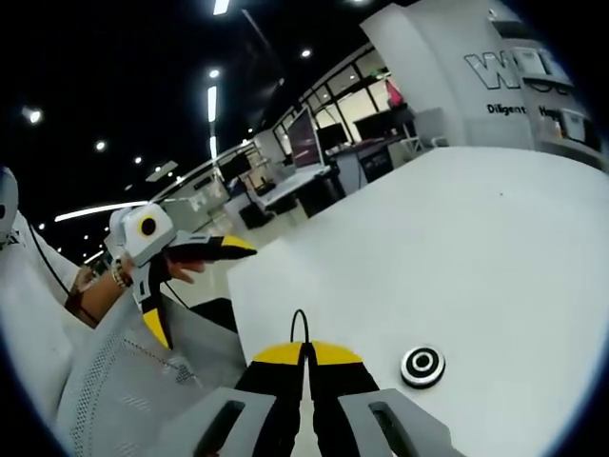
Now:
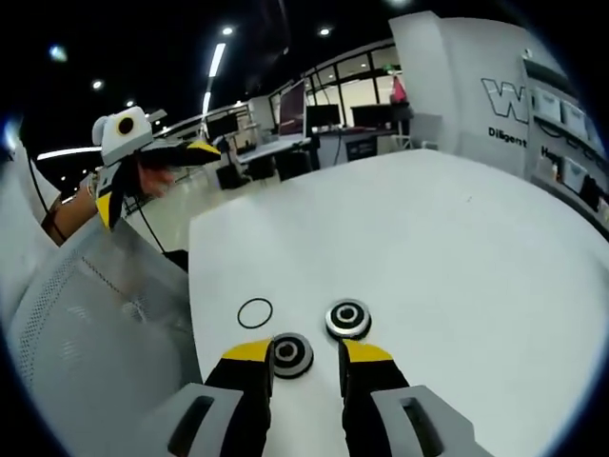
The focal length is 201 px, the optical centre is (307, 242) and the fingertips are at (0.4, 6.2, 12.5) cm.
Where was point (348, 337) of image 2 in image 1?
[425, 383]
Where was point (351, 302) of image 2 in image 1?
[425, 347]
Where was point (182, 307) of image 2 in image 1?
[240, 367]
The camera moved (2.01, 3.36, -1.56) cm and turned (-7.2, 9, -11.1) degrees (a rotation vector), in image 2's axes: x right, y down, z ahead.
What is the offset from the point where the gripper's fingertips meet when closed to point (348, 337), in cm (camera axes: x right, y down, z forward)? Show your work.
In image 1: (425, 383)
Lens distortion: too large to triangulate
Depth by eye ~ 16.4 cm
Right of the camera ~ 3.8 cm
Down from the camera ~ 8.6 cm
Offset = (right, down, depth) - fingertips = (3.8, 8.6, 16.4) - (0.4, 6.2, 12.5) = (3.4, 2.4, 3.9) cm
Between the fingers? no
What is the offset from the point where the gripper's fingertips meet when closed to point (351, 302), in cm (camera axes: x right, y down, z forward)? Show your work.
In image 1: (425, 347)
Lens distortion: too large to triangulate
Depth by eye ~ 18.6 cm
Right of the camera ~ 4.3 cm
Down from the camera ~ 5.8 cm
Offset = (right, down, depth) - fingertips = (4.3, 5.8, 18.6) - (0.4, 6.2, 12.5) = (3.9, -0.4, 6.1) cm
Between the fingers? no
